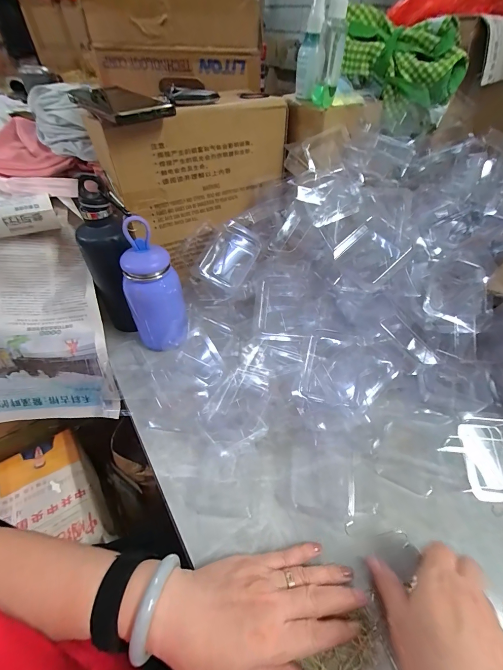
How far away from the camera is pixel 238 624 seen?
0.225 metres

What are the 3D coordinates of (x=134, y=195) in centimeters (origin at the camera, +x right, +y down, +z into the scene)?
(-17.3, -20.9, 44.6)

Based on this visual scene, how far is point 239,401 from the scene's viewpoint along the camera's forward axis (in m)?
0.389

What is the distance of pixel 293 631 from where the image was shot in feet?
0.751

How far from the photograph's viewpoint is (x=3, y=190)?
43.4cm

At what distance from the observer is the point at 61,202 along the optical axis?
0.458 meters

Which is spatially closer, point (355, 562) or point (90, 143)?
point (355, 562)

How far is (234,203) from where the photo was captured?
0.530 m

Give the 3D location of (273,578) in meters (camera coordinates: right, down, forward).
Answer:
(0.020, 0.209, 0.257)

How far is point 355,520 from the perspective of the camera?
1.011 feet

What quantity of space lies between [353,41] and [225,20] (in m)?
0.265

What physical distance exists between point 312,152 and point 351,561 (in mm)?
539

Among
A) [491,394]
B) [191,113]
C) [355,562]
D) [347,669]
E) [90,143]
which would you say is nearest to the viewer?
[347,669]

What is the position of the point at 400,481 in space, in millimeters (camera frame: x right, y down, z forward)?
(172, 167, 336)

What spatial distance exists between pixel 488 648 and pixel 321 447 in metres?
0.194

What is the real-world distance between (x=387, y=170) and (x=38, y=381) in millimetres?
638

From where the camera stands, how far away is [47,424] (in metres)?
0.688

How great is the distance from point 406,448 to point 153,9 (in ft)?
2.660

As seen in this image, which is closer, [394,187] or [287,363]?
[287,363]

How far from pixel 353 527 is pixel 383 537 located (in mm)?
30

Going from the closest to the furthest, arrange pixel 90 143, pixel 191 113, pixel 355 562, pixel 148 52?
pixel 355 562
pixel 191 113
pixel 90 143
pixel 148 52

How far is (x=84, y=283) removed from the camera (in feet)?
1.574

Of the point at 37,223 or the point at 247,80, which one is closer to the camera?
the point at 37,223
